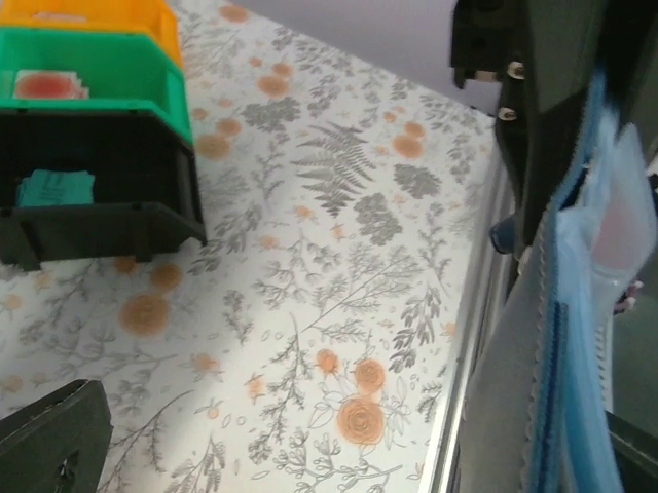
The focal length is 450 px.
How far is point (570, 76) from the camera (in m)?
0.121
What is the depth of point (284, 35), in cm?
66.7
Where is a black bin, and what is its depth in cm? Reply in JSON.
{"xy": [116, 144], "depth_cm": 42.4}
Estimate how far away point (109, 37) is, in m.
0.460
